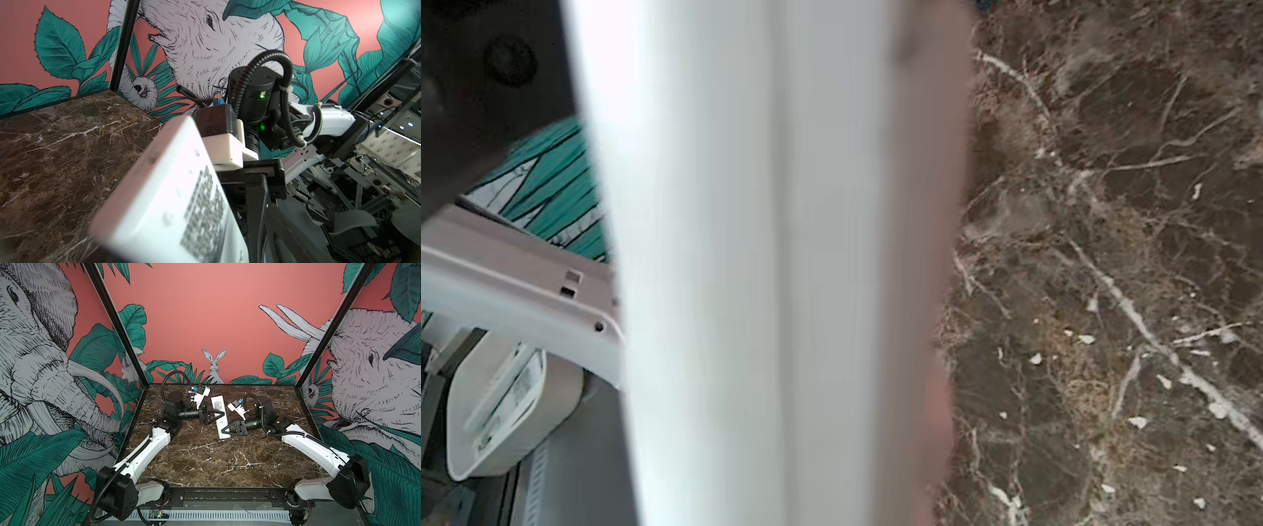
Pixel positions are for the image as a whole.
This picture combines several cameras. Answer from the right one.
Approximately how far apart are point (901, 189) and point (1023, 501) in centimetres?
38.1

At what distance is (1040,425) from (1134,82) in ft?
0.719

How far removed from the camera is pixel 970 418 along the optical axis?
431 millimetres

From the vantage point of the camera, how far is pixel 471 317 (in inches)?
14.72

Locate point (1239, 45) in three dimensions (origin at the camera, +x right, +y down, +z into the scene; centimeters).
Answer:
(22.8, -11.8, 42.5)

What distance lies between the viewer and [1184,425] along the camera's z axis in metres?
0.348

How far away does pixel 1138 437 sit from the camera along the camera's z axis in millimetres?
360

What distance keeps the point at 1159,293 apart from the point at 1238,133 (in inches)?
3.74

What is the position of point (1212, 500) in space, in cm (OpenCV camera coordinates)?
(16.4, 10.0, 32.6)

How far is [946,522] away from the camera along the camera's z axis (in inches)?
16.12

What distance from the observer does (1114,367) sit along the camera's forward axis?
0.385m

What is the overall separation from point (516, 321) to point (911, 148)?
394 millimetres

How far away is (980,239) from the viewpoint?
0.493 meters

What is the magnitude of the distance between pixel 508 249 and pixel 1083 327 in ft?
1.101

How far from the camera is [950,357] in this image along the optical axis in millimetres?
466

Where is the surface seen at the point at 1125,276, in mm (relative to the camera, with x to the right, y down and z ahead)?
(157, 8, 405)

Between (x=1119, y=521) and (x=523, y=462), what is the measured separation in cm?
76.0

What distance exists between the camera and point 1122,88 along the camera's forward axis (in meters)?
0.469
